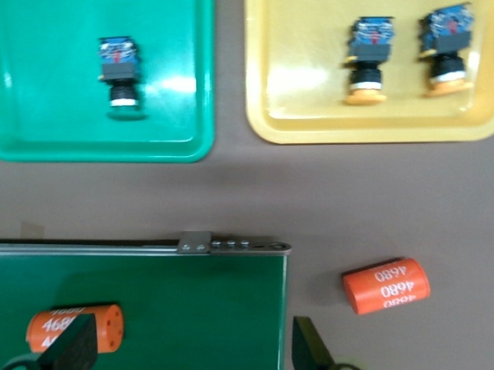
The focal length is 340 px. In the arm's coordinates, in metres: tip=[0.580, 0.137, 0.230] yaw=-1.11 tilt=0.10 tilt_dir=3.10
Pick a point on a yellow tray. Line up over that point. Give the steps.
Yellow tray: at (297, 33)
Spot straight below the gripper: (217, 214)
Error right in the image ~ 0.086 m
Error up in the image ~ 0.195 m
Image right, in the arm's axes = (cos(yaw), sin(yaw)) = (cos(-1.11), sin(-1.11)) = (0.445, -0.896)
Image up, in the arm's axes = (-sin(yaw), cos(yaw)) = (0.896, 0.445)
Move = error right * image right + error up * image up = 0.086 * (0.445, -0.896) + 0.195 * (0.896, 0.445) = (0.213, 0.010) m
Target = tip + move = (0.580, 0.137) + (0.213, 0.010) = (0.793, 0.147) m
Distance to move = sqrt(0.213**2 + 0.010**2) = 0.213 m
Lined up already (within 0.02 m)? 0.213 >= 0.02, so no
